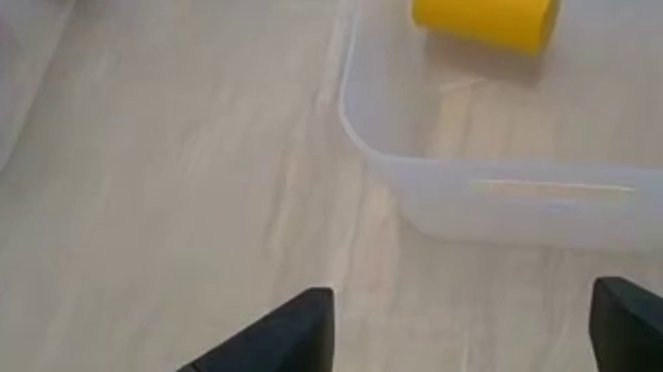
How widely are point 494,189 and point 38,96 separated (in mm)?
254

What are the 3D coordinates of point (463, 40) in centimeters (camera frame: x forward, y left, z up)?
(31.7, -6.4, 6.9)

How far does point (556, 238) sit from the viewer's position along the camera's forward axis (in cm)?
25.8

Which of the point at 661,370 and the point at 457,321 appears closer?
the point at 661,370

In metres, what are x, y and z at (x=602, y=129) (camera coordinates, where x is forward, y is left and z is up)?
(0.282, -0.117, 0.025)

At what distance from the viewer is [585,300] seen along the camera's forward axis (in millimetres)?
253

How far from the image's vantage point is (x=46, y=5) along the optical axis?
0.361 m

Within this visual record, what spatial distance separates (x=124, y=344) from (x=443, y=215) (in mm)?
144

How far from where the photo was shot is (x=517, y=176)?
0.203 metres

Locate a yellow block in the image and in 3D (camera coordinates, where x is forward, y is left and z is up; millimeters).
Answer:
[486, 5], at (288, -68, 78)

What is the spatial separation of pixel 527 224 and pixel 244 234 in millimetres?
122

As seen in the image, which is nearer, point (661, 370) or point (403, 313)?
point (661, 370)

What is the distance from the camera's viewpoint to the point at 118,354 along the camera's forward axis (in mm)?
284

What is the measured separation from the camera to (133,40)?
36.1 cm

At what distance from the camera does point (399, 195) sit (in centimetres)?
24.3

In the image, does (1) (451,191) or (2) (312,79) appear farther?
(2) (312,79)

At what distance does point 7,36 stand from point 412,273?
0.226 m

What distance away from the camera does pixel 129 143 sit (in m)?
0.332
